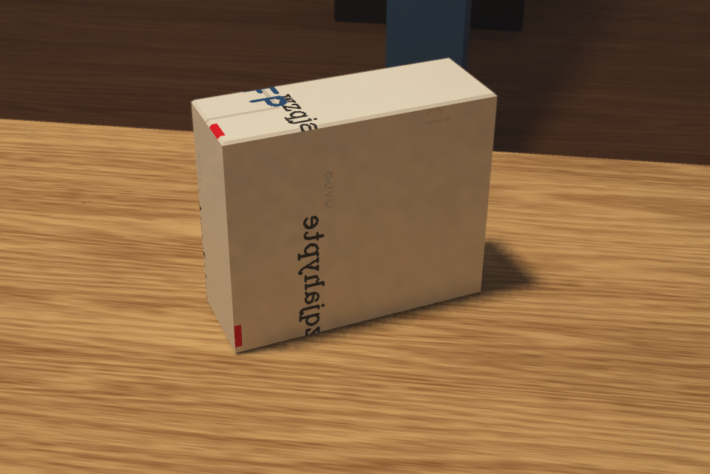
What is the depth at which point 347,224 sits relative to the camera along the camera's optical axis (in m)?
0.313

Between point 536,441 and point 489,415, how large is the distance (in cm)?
1.5

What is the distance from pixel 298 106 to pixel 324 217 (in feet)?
0.106

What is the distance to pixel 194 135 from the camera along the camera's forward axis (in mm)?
311

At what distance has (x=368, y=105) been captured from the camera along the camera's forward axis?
30.3 centimetres

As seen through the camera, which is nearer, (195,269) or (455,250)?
(455,250)

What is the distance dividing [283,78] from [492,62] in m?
0.414

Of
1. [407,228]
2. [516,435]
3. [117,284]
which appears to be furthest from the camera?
[117,284]

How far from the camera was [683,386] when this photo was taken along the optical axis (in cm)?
31.0

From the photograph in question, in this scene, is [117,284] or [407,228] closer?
[407,228]

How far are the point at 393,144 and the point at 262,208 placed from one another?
4.2 cm

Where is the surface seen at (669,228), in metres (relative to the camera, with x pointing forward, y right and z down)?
(0.384, 0.113, -0.003)

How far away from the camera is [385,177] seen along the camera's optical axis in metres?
0.310

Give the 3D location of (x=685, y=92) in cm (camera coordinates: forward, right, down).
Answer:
(199.8, 61.5, -26.8)

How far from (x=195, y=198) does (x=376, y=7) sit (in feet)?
6.317

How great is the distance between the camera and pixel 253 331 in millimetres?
318

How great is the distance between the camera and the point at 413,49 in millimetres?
1324

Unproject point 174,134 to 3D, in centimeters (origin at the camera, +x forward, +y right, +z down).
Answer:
(44.4, -7.5, -4.2)

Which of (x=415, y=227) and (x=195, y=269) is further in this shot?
(x=195, y=269)

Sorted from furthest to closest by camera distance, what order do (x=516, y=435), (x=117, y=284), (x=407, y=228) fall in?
(x=117, y=284)
(x=407, y=228)
(x=516, y=435)

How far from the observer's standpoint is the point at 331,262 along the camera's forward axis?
1.041 feet

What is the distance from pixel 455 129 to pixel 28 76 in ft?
6.116

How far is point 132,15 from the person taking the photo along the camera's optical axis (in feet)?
7.596
